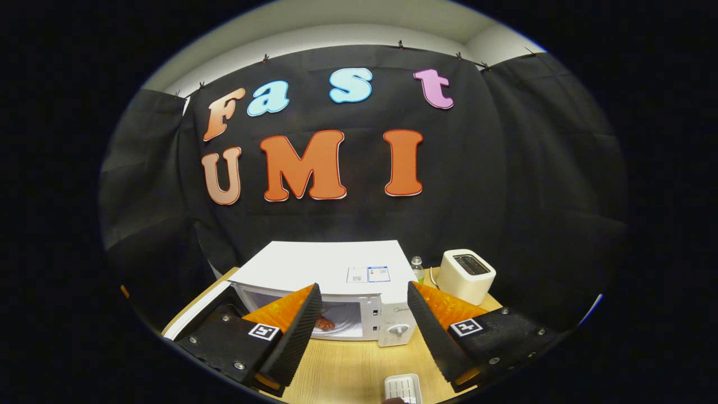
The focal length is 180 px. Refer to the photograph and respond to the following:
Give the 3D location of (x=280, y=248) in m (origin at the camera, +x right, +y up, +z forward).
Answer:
(-0.249, -0.152, 0.511)

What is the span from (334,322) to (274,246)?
333 mm

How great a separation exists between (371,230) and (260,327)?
27.27 inches

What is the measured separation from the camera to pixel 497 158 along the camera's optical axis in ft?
2.171

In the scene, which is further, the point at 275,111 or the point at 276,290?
the point at 275,111

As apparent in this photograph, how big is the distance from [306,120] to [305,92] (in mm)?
174

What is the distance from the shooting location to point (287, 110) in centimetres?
63.6

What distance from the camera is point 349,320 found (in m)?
0.418

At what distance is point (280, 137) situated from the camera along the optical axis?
650mm

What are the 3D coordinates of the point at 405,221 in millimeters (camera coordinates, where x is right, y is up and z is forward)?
(199, -72, 742)

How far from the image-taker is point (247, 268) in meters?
0.373

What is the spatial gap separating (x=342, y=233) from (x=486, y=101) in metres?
1.064

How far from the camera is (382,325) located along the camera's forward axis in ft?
0.898

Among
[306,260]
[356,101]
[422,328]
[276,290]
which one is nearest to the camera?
[422,328]

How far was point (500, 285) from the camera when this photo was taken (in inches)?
26.70

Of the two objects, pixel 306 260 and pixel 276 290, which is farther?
pixel 306 260

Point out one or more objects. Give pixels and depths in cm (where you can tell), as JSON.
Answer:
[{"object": "round dial", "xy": [399, 330], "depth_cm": 27.5}, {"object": "small clear bottle", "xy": [417, 268]}, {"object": "white toaster", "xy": [465, 276], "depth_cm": 42.0}, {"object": "microwave", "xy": [331, 285], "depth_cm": 32.4}]

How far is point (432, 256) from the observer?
0.776 meters
